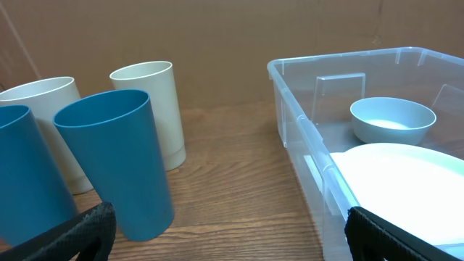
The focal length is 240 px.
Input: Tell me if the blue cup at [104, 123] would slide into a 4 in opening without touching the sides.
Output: Yep
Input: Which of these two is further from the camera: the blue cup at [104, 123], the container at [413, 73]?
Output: The container is further away.
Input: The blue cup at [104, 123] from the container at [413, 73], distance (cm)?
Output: 49.9 cm
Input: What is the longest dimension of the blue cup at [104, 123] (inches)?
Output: close to 7.0 in
